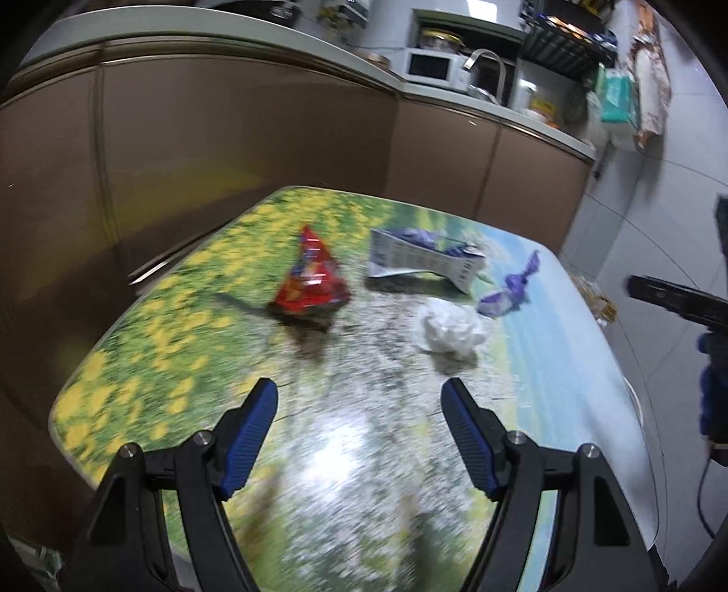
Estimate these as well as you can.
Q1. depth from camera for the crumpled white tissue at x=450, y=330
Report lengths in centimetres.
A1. 21.8 cm

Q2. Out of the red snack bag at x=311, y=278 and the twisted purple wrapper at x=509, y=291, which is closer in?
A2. the red snack bag

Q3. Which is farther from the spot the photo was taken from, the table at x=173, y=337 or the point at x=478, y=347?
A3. the point at x=478, y=347

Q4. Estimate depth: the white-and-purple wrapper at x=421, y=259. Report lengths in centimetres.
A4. 28.4 cm

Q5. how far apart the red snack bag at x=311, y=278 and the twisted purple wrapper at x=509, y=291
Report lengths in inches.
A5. 8.9 in

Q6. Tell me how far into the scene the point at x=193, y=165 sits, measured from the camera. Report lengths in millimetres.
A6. 327 mm

